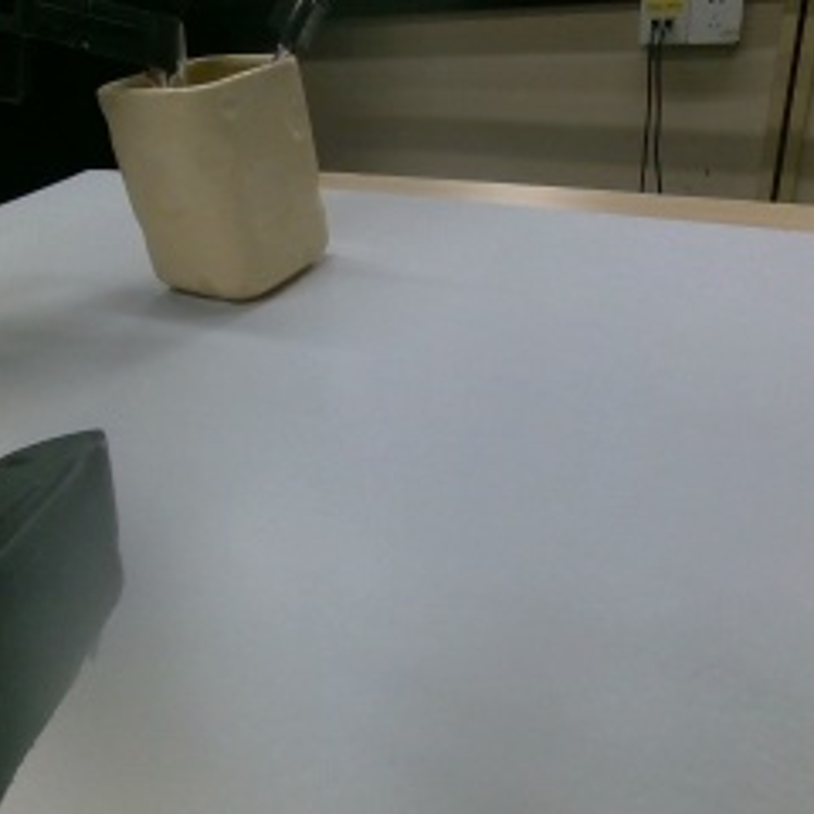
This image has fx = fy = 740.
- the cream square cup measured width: 95 millimeters
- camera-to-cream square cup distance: 341 millimeters
